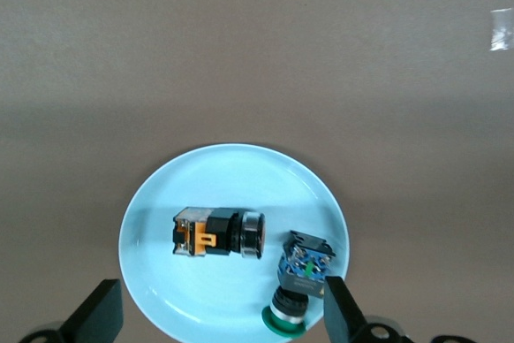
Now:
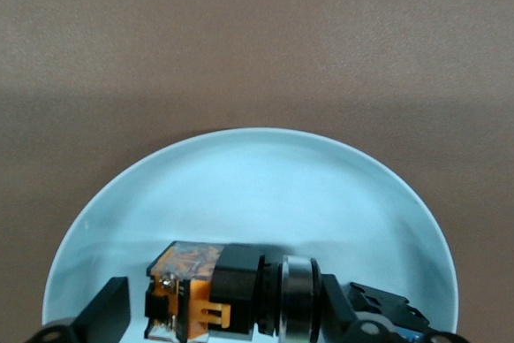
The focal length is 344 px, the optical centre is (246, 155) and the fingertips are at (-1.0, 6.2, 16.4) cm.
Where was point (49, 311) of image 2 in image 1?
[122, 242]
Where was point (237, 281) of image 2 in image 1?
[219, 223]
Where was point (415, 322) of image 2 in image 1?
[325, 250]
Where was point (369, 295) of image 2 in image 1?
[299, 236]
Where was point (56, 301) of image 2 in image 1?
[125, 236]
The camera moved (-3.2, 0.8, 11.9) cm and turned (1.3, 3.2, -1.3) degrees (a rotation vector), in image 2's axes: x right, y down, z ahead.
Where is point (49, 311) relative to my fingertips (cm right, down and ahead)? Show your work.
In image 1: (122, 242)
Lens distortion: small
Without the rotation = (122, 242) rotated by (-1.3, -3.2, 1.3) degrees = (97, 249)
Shift in y = 249 − 311 = -62 px
Pixels from centre = 249 − 155 = 94 px
Depth = (focal length × move down − pixels from centre × move ahead) / shift = (344 × 0.8 − 94 × 11.9) / (-62) = (275.2 − 1118.6) / (-62) = -843.4 / (-62) = 13.6 cm
Right of the camera ≈ -7.9 cm
Down from the camera ≈ 6.3 cm
From the fingertips = (right, down, depth) − fingertips = (-7.9, 6.3, 13.6) − (-1.0, 6.2, 16.4) = (-6.9, 0.1, -2.8) cm
Between the fingers? no
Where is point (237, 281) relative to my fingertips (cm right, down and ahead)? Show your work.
In image 1: (219, 223)
Lens distortion: small
Without the rotation = (219, 223) rotated by (-1.3, -3.2, 1.3) degrees = (198, 231)
Shift in y = 231 − 281 = -50 px
Pixels from centre = 231 − 155 = 76 px
Depth = (focal length × move down − pixels from centre × move ahead) / shift = (344 × 0.8 − 76 × 11.9) / (-50) = (275.2 − 904.4) / (-50) = -629.2 / (-50) = 12.6 cm
Right of the camera = (x − centre x) × depth / focal length = (237 − 246) × 12.6 / 344 = -0.3 cm
Down from the camera = (y − centre y) × depth / focal length = (281 − 155) × 12.6 / 344 = 4.6 cm
From the fingertips = (right, down, depth) − fingertips = (-0.3, 4.6, 12.6) − (-1.0, 6.2, 16.4) = (0.7, -1.6, -3.8) cm
Between the fingers? no
